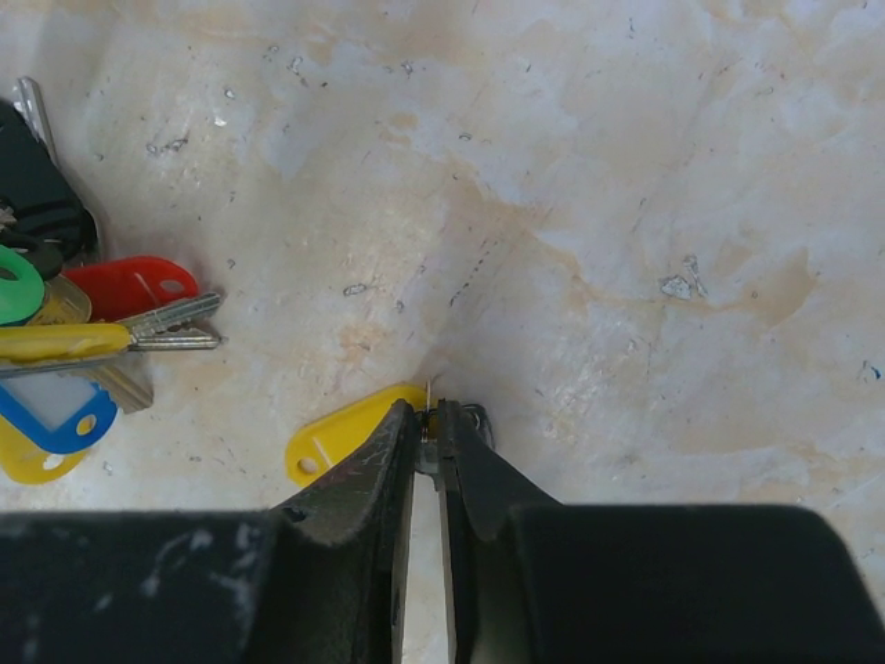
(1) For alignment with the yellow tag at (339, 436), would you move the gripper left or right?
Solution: Left!
